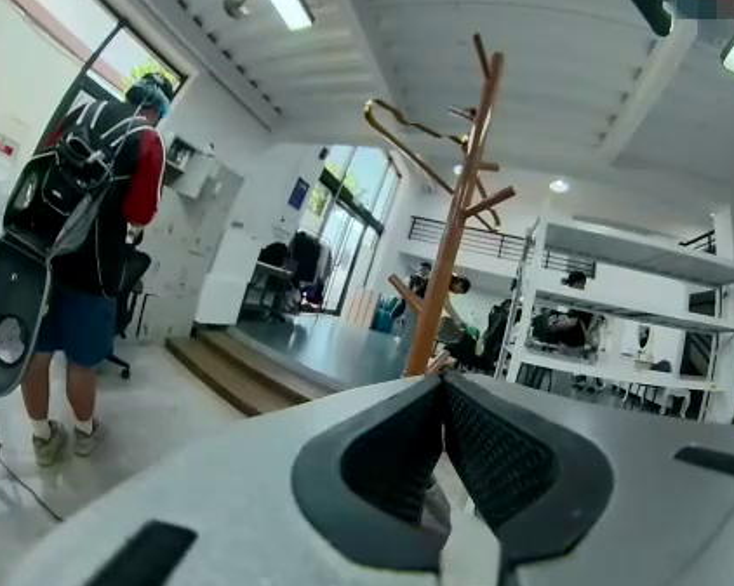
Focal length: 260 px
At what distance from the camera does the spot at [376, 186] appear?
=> around 234.5 in
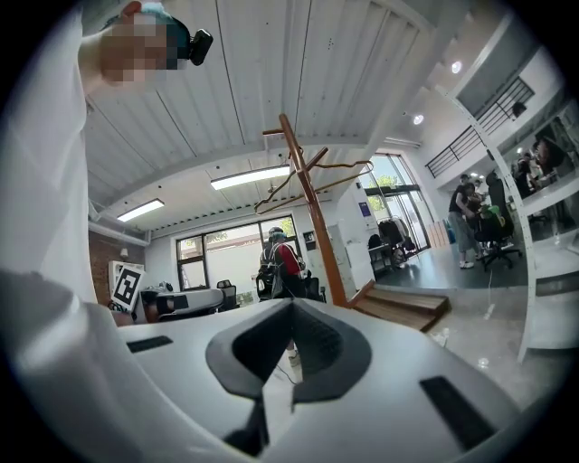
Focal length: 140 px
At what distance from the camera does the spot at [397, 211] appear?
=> around 158.0 in
